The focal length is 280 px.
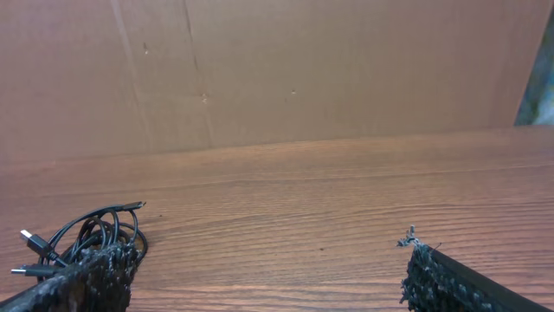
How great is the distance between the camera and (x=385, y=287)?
282 millimetres

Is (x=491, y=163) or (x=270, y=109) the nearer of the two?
(x=491, y=163)

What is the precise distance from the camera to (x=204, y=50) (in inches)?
22.06

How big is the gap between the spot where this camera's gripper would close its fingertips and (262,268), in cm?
24.3

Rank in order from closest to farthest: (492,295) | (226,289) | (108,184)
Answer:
(492,295), (226,289), (108,184)

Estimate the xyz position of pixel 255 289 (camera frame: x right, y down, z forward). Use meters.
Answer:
(-0.020, 0.142, 0.295)

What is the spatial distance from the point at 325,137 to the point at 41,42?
2.036 ft

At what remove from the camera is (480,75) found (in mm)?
560

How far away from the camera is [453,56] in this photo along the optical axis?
1.795 feet

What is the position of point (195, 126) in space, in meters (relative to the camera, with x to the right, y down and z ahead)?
(-0.178, -0.062, 0.629)

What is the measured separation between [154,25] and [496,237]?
642mm

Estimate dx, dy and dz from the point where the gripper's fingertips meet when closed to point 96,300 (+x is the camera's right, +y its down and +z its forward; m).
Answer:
(-0.049, 0.005, -0.019)

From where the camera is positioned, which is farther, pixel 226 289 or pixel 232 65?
pixel 232 65

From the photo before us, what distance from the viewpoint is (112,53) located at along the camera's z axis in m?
0.57

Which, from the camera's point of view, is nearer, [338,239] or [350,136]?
[338,239]

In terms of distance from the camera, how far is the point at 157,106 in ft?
2.01

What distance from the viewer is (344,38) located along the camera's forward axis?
542 millimetres

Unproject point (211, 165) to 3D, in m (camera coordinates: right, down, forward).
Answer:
(-0.127, 0.021, 0.568)

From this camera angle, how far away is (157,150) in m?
0.66

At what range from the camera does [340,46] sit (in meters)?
0.55

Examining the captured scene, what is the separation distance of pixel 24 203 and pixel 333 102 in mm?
619

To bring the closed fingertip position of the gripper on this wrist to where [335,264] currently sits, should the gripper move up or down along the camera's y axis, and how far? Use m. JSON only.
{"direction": "down", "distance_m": 0.089}

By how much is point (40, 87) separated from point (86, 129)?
0.12m

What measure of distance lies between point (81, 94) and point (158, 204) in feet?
1.15

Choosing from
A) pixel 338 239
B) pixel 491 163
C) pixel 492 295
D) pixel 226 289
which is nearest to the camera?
pixel 492 295

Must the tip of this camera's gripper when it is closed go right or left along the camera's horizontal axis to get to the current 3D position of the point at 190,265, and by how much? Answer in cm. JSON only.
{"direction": "left", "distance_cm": 10.1}

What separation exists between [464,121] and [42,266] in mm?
751
